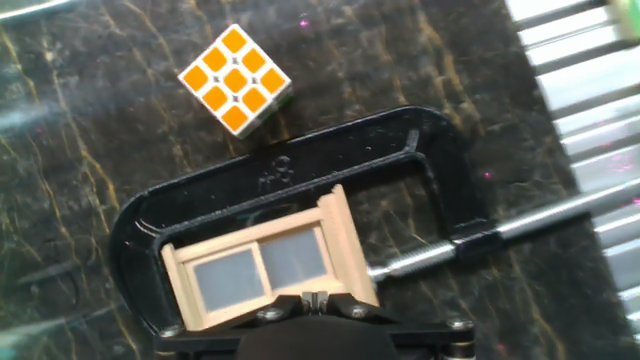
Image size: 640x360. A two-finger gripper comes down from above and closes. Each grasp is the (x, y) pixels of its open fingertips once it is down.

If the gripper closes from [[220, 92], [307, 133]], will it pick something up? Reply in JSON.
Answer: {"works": false, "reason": "finger_hits_object"}

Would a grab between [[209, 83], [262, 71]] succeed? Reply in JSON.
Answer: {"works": false, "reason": "too_narrow"}

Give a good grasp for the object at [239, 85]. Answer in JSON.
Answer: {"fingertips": [[204, 124], [278, 52]]}

